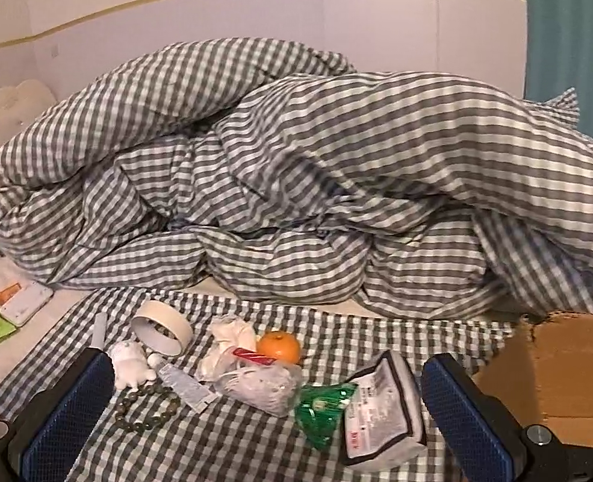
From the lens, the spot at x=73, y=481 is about 291 mm away.
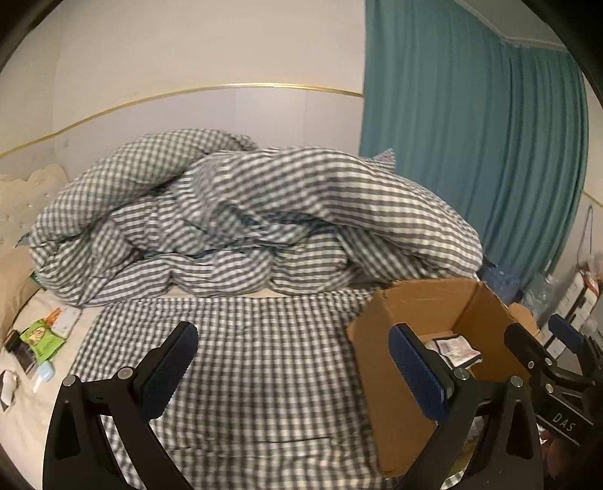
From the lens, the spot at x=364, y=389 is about 298 mm away.
